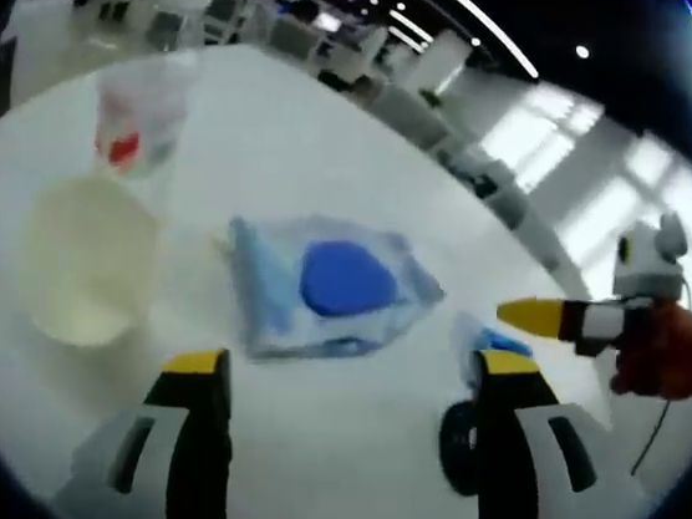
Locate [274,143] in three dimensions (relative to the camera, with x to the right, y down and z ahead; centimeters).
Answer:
(-11.2, -17.8, 37.2)

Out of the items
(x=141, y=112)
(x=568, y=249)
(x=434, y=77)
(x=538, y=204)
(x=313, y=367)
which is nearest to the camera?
(x=313, y=367)

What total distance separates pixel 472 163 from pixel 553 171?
100.3 cm

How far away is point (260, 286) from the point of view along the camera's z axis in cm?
20.3

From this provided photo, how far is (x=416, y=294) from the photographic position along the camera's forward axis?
331mm

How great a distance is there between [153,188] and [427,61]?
5.675 m

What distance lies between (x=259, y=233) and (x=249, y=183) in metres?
0.088

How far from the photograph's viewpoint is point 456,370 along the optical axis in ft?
1.005

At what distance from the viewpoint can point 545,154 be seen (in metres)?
2.267

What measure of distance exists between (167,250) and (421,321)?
11.55 inches

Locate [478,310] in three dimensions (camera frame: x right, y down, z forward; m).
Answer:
(0.250, 0.099, 0.451)

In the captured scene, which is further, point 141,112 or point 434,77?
point 434,77

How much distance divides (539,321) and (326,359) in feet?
0.546

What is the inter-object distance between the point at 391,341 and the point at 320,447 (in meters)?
0.138

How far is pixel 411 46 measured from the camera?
12.447ft

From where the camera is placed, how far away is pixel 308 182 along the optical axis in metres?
0.362

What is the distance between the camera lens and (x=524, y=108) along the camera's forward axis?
268.8cm

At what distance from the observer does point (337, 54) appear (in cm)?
162.0

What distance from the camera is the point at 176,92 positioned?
29.5 centimetres

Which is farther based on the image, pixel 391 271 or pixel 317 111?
pixel 317 111

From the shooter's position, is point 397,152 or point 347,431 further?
point 397,152

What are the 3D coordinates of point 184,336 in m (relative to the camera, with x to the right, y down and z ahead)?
(-0.110, 0.054, 0.152)

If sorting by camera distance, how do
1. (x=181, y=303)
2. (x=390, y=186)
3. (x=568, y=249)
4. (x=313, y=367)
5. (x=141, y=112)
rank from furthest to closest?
(x=568, y=249), (x=390, y=186), (x=141, y=112), (x=313, y=367), (x=181, y=303)
